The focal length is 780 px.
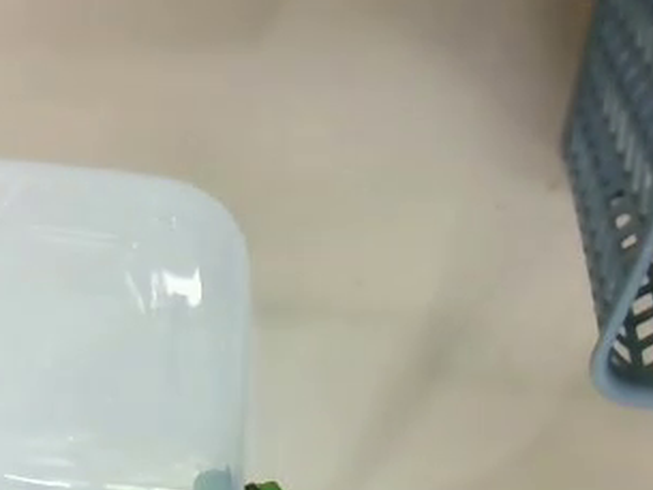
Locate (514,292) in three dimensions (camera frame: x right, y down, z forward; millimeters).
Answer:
(98, 23, 394)

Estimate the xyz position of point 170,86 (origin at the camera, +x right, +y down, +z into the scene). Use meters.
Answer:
(-0.066, -0.069, 0.325)

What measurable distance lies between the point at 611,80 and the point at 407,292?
0.162m

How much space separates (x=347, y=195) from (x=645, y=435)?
266 millimetres

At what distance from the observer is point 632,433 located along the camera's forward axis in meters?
0.465

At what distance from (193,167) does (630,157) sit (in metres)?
0.193

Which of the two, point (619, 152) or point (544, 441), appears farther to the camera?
point (544, 441)

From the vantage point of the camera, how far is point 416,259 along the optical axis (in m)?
0.382

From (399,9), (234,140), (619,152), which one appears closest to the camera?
(619,152)

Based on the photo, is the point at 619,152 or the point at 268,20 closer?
the point at 619,152

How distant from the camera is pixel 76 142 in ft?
1.127

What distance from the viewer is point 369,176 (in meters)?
0.352

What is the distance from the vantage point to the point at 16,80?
0.322 meters

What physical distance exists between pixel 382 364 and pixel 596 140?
195 mm

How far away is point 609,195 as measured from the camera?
270 mm

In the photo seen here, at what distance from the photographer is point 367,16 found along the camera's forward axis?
0.303 meters

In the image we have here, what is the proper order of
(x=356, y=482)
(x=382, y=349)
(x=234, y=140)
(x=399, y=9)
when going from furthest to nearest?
1. (x=356, y=482)
2. (x=382, y=349)
3. (x=234, y=140)
4. (x=399, y=9)

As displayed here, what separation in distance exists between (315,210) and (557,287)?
13.2 cm

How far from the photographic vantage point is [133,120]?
1.102ft

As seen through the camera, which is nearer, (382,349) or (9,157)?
(9,157)

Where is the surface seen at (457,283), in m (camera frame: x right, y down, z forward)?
(0.067, 0.019, 0.392)

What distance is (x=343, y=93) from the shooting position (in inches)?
12.84

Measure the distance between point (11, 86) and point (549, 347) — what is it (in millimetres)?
308
